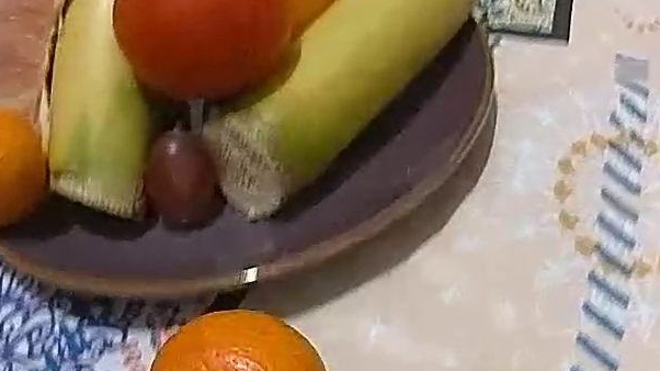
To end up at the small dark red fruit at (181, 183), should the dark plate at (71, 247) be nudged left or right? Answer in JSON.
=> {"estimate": "right"}
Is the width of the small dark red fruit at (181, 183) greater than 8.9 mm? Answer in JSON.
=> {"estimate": true}
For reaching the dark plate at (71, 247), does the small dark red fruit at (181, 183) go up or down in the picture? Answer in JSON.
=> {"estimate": "down"}
